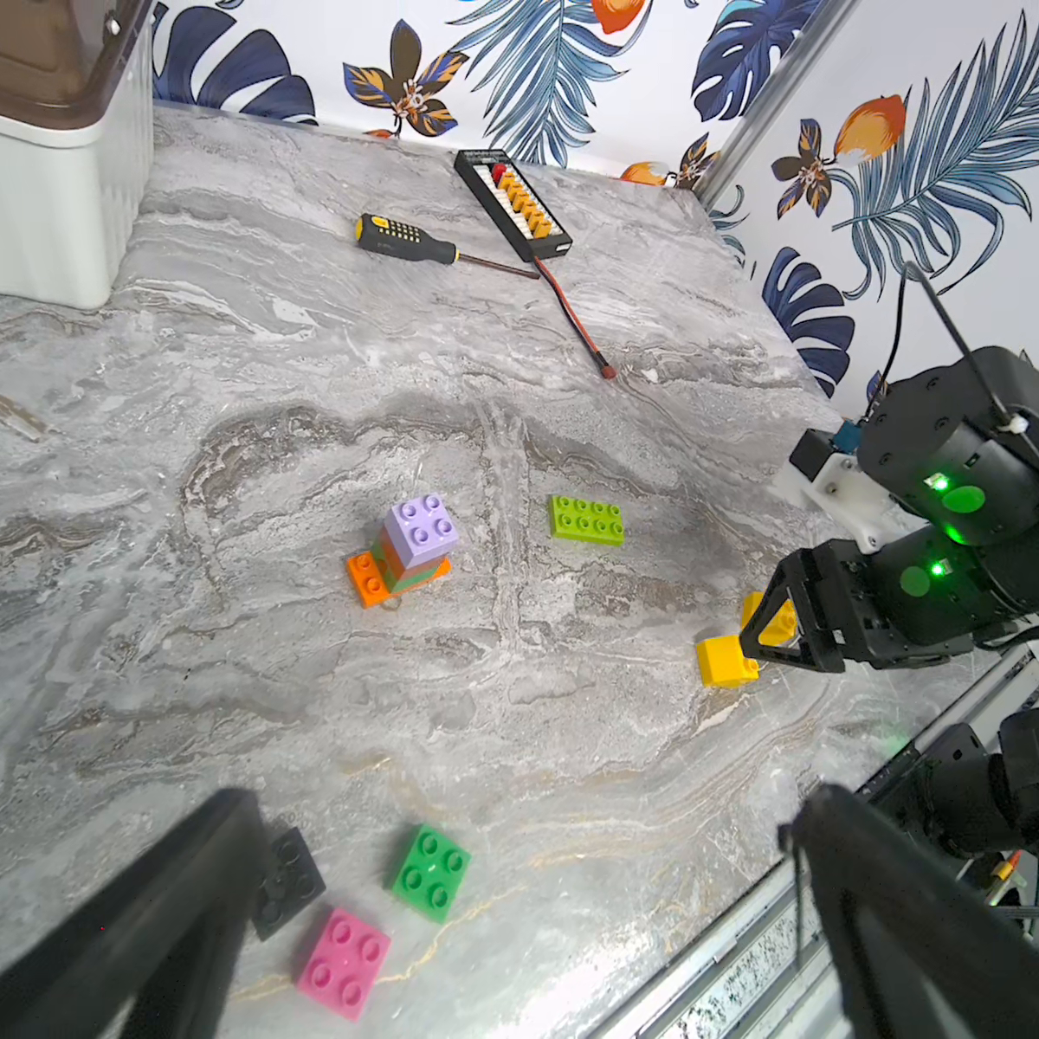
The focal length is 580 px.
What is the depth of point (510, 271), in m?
0.599
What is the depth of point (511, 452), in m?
0.484
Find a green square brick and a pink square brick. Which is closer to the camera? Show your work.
Green square brick: at (435, 863), depth ~ 30.6 cm
Pink square brick: at (343, 968), depth ~ 27.2 cm
Compare the depths: 27.2 < 30.6
Answer: pink square brick
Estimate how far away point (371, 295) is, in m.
0.500
